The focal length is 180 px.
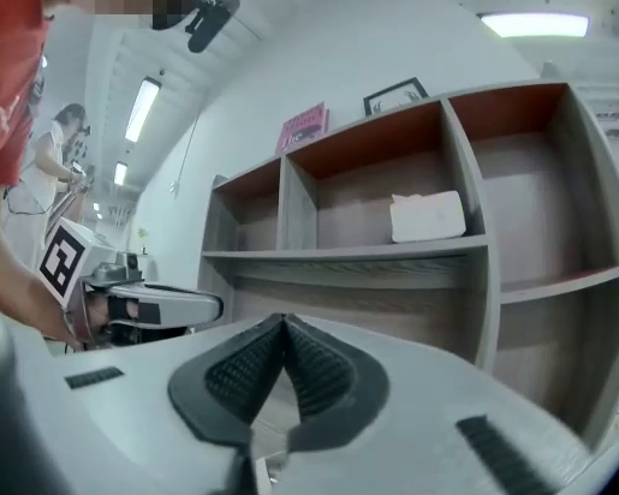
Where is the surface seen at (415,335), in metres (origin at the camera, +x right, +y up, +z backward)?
(0.197, -0.165, -0.308)

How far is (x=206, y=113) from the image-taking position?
1190mm

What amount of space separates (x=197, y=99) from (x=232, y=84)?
3.440 feet

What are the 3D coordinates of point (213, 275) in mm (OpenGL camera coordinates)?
(-293, -93, -512)

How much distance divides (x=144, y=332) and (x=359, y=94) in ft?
2.196

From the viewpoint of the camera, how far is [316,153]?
1.129 feet

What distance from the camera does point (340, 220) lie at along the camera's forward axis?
0.413 meters

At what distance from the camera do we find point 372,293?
1.184ft

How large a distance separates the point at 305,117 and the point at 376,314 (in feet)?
1.824

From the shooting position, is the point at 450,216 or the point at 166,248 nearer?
the point at 450,216

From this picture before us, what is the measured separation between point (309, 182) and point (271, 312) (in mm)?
367

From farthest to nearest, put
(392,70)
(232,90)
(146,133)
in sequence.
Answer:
1. (146,133)
2. (232,90)
3. (392,70)

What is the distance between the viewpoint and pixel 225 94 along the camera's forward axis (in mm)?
1027

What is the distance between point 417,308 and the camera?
0.313 meters

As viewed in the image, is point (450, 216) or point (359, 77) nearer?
point (450, 216)

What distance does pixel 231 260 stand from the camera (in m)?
0.574

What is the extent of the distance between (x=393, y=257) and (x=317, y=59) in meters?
0.831

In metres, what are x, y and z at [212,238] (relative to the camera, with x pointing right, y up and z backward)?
(-0.300, 0.023, -0.511)

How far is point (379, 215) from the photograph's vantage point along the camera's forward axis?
0.368 m

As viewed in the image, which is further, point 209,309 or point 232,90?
point 232,90

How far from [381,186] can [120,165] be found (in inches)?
181.05

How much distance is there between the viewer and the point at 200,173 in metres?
0.970

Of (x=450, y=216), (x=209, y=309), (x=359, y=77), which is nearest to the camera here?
(x=209, y=309)
